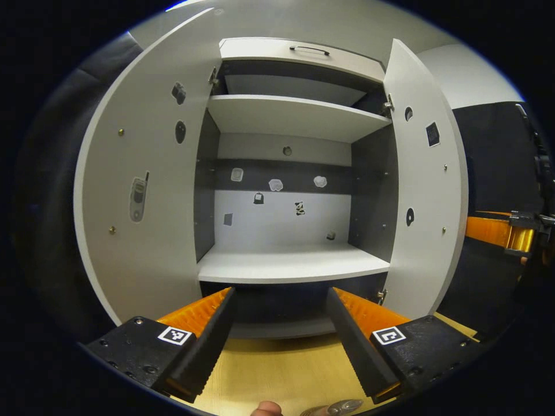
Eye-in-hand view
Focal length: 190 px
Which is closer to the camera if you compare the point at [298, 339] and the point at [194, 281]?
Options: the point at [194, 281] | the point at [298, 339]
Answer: the point at [194, 281]
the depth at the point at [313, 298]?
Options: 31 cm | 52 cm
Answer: 52 cm
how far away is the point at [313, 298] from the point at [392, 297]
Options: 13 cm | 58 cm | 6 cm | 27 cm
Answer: 27 cm
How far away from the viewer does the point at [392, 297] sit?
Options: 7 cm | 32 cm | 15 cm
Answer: 32 cm
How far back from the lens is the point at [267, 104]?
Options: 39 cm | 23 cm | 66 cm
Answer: 39 cm
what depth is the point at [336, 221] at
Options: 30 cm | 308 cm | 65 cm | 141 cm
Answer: 65 cm
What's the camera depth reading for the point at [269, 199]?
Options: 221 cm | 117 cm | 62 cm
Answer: 62 cm
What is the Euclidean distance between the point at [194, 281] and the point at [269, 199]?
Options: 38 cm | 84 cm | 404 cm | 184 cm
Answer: 38 cm
